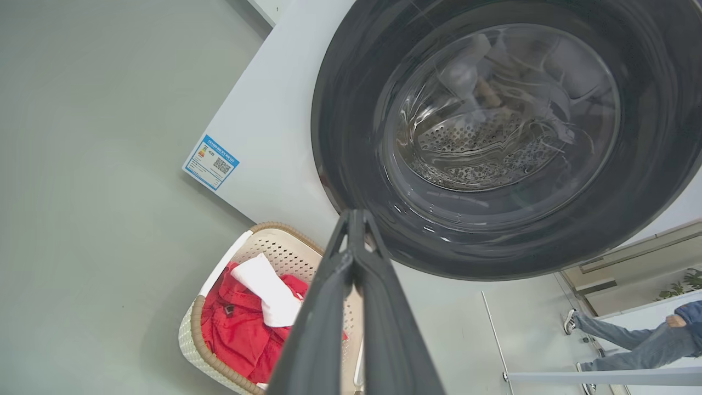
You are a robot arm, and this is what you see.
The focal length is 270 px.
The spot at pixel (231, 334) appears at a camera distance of 40.7 centimeters.
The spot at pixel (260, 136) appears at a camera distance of 44.6 centimeters.
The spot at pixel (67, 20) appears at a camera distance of 49.4 centimeters.
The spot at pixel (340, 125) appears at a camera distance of 38.3 centimeters.
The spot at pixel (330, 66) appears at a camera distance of 33.3 centimeters.
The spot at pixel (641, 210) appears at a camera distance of 35.1 centimeters.
